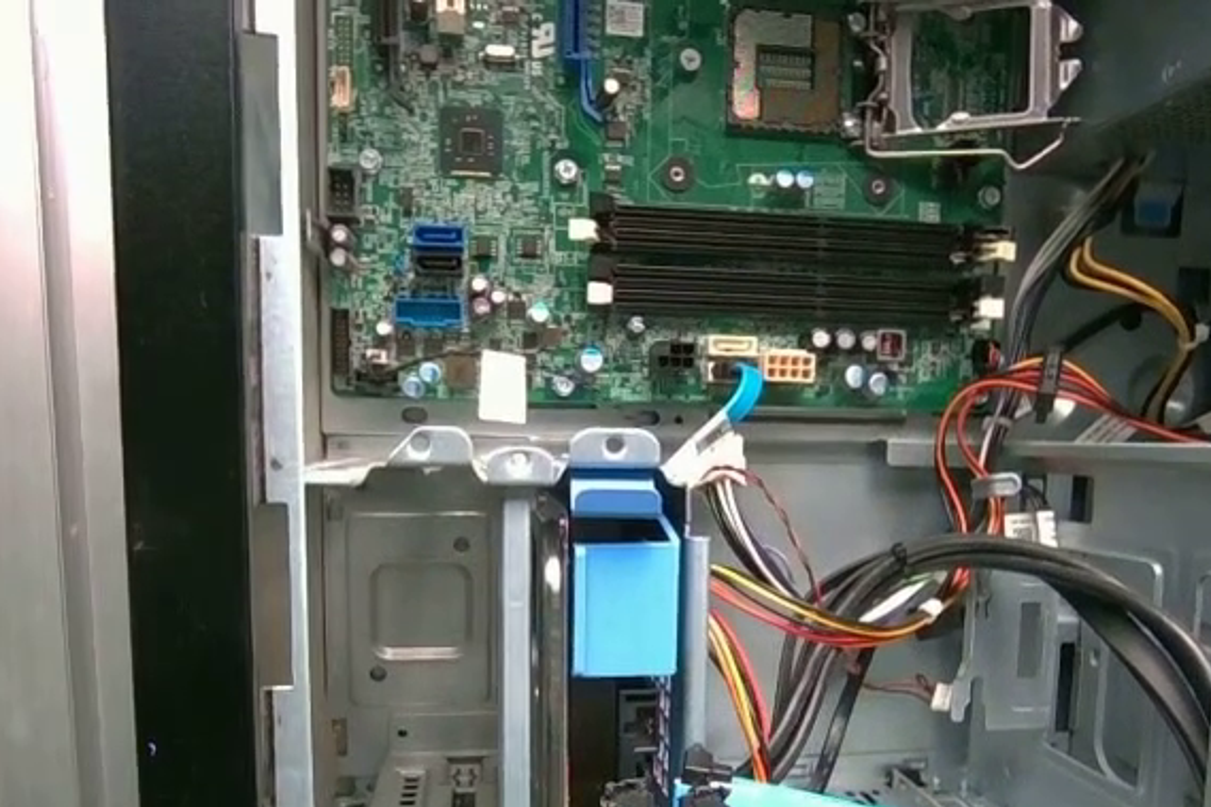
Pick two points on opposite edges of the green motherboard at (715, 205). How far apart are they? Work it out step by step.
Physical size ~ 24.9 cm
Edge pixels: (326, 205), (999, 205)
Size in the image = 999 - 326 = 673 px
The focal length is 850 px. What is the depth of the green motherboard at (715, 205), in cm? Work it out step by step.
Distance = focal length * physical size / size in the image = 850 * 24.9 / 673 = 31.4 cm
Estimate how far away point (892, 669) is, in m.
0.353
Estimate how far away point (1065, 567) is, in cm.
25.2
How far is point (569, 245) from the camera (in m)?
0.302
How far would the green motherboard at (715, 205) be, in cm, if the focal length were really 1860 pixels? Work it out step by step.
Distance = focal length * physical size / size in the image = 1860 * 24.9 / 673 = 68.8 cm
